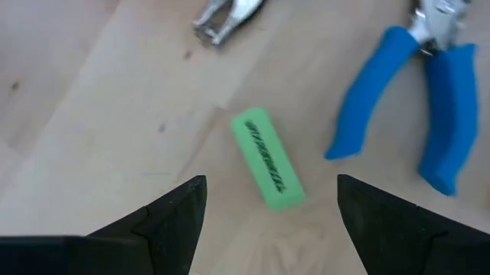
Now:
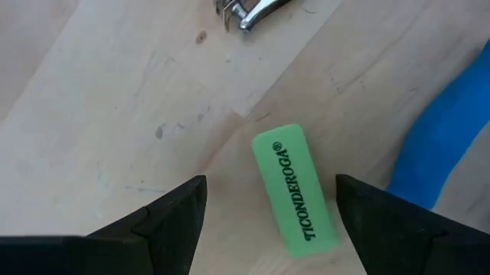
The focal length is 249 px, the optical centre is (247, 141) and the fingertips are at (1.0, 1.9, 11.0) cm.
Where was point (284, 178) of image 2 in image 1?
[256, 145]
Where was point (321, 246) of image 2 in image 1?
[291, 195]
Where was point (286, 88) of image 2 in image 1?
[252, 85]
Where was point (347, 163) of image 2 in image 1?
[303, 133]
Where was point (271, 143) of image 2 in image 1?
[243, 121]
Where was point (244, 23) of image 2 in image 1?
[216, 41]
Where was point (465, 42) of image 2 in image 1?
[371, 36]
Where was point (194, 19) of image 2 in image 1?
[182, 42]
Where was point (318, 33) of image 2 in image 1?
[270, 44]
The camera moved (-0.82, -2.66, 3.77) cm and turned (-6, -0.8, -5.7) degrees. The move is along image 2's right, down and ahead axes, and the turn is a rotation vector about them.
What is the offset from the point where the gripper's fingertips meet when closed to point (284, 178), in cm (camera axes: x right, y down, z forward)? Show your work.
Same point in image 1: (256, 145)
Lens distortion: small
With the camera's turn undone = (256, 145) rotated by (6, 0.8, 5.7) degrees = (260, 120)
Shift in y = 120 − 178 = -58 px
Pixels from centre = 120 − 141 = -21 px
Depth = (focal length × move down − pixels from centre × move ahead) ÷ shift = (249 × (-2.66) − (-21) × 3.77) ÷ (-58) = (-662.34 − (-79.17)) ÷ (-58) = -583.17 ÷ (-58) = 10.1 cm
Right of the camera = (x − centre x) × depth ÷ focal length = (284 − 247) × 10.1 ÷ 249 = 1.5 cm
Down from the camera = (y − centre y) × depth ÷ focal length = (178 − 141) × 10.1 ÷ 249 = 1.5 cm
Offset = (right, down, depth) − fingertips = (1.5, 1.5, 10.1) − (1.0, 1.9, 11.0) = (0.5, -0.4, -0.9) cm
Between the fingers? yes
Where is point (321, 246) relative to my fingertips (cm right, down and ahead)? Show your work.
Same point in image 1: (291, 195)
Lens distortion: small
With the camera's turn undone = (291, 195) rotated by (6, 0.8, 5.7) degrees = (290, 173)
Shift in y = 173 − 246 = -73 px
Pixels from centre = 173 − 141 = 32 px
Depth = (focal length × move down − pixels from centre × move ahead) ÷ shift = (249 × (-2.66) − 32 × 3.77) ÷ (-73) = (-662.34 − 120.64) ÷ (-73) = -782.98 ÷ (-73) = 10.7 cm
Right of the camera = (x − centre x) × depth ÷ focal length = (321 − 247) × 10.7 ÷ 249 = 3.2 cm
Down from the camera = (y − centre y) × depth ÷ focal length = (246 − 141) × 10.7 ÷ 249 = 4.5 cm
Offset = (right, down, depth) − fingertips = (3.2, 4.5, 10.7) − (1.0, 1.9, 11.0) = (2.2, 2.6, -0.3) cm
Between the fingers? no
